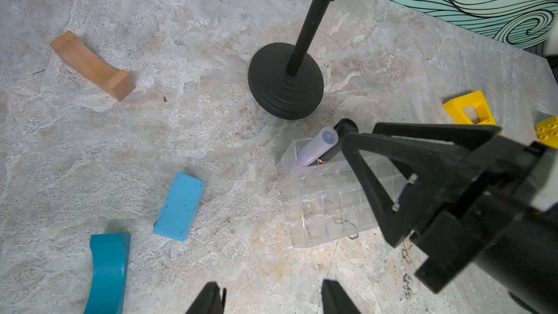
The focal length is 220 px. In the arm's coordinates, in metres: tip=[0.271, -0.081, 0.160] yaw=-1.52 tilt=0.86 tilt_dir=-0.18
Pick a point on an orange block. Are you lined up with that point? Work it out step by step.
Orange block: pixel (92, 66)
Going straight down, the gripper lands at: (235, 270)
Offset right in the picture ≈ -0.169 m
Offset up in the picture ≈ 0.197 m
Picture right, in the arm's axes = (cos(yaw), sin(yaw)) = (cos(-1.52), sin(-1.52)) = (0.051, -0.999)
Picture up, in the arm's axes = (-sin(yaw), cos(yaw)) = (0.999, 0.051)
Move = offset right × picture right + offset up × picture up = -0.169 × (0.051, -0.999) + 0.197 × (0.999, 0.051) = (0.188, 0.179) m
Target = tip + move = (0.271, -0.081) + (0.188, 0.179) = (0.459, 0.098) m
Length of the move = √(0.188² + 0.179²) = 0.260 m
Lined up (within 0.02 m)? 0.260 ≥ 0.02, so no
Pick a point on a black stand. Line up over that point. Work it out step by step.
Black stand: pixel (285, 82)
Going straight down, the gripper lands at: (235, 270)
Offset right in the picture ≈ 0.053 m
Offset up in the picture ≈ 0.219 m
Picture right, in the arm's axes = (cos(yaw), sin(yaw)) = (cos(-1.52), sin(-1.52)) = (0.051, -0.999)
Picture up, in the arm's axes = (-sin(yaw), cos(yaw)) = (0.999, 0.051)
Move = offset right × picture right + offset up × picture up = 0.053 × (0.051, -0.999) + 0.219 × (0.999, 0.051) = (0.221, -0.042) m
Target = tip + move = (0.271, -0.081) + (0.221, -0.042) = (0.492, -0.123) m
Length of the move = √(0.221² + (-0.042)²) = 0.225 m
Lined up before moving (within 0.02 m)? 0.225 ≥ 0.02, so no
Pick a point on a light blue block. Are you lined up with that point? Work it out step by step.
Light blue block: pixel (179, 206)
Going straight down, the gripper lands at: (235, 270)
Offset right in the picture ≈ -0.058 m
Offset up in the picture ≈ 0.055 m
Picture right, in the arm's axes = (cos(yaw), sin(yaw)) = (cos(-1.52), sin(-1.52)) = (0.051, -0.999)
Picture up, in the arm's axes = (-sin(yaw), cos(yaw)) = (0.999, 0.051)
Move = offset right × picture right + offset up × picture up = -0.058 × (0.051, -0.999) + 0.055 × (0.999, 0.051) = (0.052, 0.061) m
Target = tip + move = (0.271, -0.081) + (0.052, 0.061) = (0.323, -0.020) m
Length of the move = √(0.052² + 0.061²) = 0.080 m
Lined up (within 0.02 m)? 0.080 ≥ 0.02, so no
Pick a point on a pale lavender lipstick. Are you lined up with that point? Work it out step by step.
Pale lavender lipstick: pixel (317, 147)
Going straight down, the gripper lands at: (235, 270)
Offset right in the picture ≈ 0.063 m
Offset up in the picture ≈ 0.104 m
Picture right, in the arm's axes = (cos(yaw), sin(yaw)) = (cos(-1.52), sin(-1.52)) = (0.051, -0.999)
Picture up, in the arm's axes = (-sin(yaw), cos(yaw)) = (0.999, 0.051)
Move = offset right × picture right + offset up × picture up = 0.063 × (0.051, -0.999) + 0.104 × (0.999, 0.051) = (0.107, -0.058) m
Target = tip + move = (0.271, -0.081) + (0.107, -0.058) = (0.378, -0.139) m
Length of the move = √(0.107² + (-0.058)²) = 0.122 m
Lined up (within 0.02 m)? 0.122 ≥ 0.02, so no
